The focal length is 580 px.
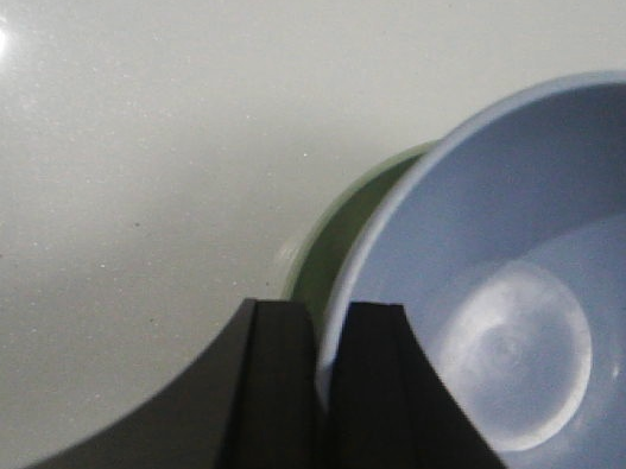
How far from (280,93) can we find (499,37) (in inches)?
3.86

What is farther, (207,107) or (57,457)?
(207,107)

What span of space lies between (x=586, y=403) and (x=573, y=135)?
8.2 cm

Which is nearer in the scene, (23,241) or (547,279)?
(547,279)

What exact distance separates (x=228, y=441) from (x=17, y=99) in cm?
19.0

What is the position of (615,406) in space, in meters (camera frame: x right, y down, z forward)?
(0.087, 0.049, 0.169)

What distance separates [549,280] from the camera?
0.553 ft

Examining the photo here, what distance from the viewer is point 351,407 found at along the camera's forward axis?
0.276 ft

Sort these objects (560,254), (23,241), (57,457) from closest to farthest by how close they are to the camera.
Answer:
(57,457) → (560,254) → (23,241)

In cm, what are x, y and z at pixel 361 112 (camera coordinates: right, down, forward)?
(2.0, -5.0, 23.5)

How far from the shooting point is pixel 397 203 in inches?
4.93

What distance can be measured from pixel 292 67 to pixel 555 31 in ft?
0.38

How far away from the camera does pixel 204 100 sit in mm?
227

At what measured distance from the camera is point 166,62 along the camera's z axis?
227 mm

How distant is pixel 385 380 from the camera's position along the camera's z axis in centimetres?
9.1

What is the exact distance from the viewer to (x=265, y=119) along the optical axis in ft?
0.75

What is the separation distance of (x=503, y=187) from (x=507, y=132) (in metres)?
0.02

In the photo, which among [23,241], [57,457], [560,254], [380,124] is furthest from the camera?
[380,124]

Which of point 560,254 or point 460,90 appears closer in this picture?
point 560,254

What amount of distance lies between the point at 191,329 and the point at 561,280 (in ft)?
0.42

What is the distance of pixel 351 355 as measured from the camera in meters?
0.10

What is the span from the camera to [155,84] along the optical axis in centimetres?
22.5

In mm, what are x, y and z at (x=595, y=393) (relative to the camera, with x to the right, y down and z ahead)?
(82, 46, 171)
